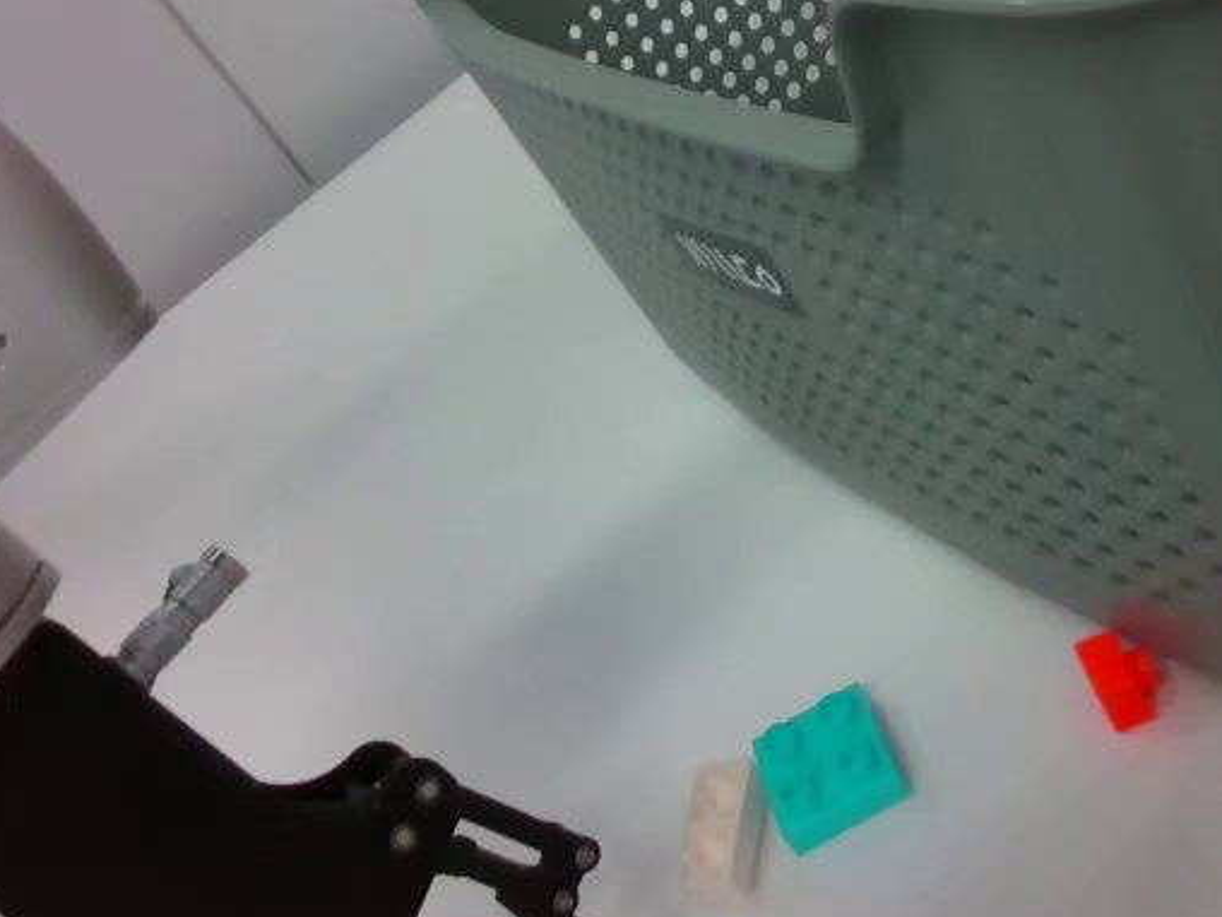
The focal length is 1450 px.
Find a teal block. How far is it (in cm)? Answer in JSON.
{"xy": [831, 773], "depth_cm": 35.0}
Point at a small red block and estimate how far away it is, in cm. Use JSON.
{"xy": [1126, 677], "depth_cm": 32.6}
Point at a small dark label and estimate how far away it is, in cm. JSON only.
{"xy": [734, 263], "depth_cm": 34.2}
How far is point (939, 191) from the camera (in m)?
0.239
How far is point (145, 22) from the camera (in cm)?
78.9
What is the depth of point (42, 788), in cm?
25.9
